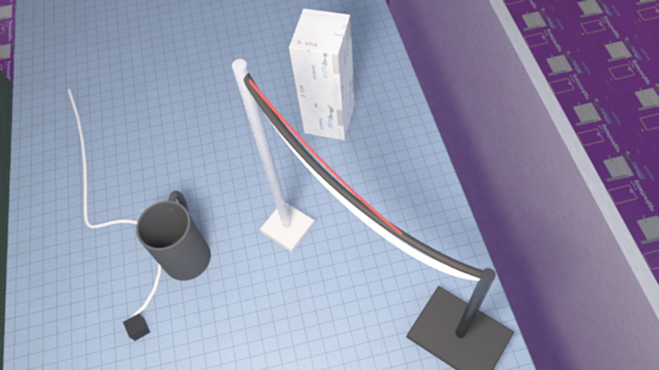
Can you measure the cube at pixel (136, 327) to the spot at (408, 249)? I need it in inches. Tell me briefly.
approx 15.6 in
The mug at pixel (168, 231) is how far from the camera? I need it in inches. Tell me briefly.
The depth is 33.6 in.
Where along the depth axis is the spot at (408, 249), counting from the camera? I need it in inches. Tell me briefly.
Looks like 26.0 in.
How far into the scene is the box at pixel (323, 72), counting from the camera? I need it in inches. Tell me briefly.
32.2 in, roughly.
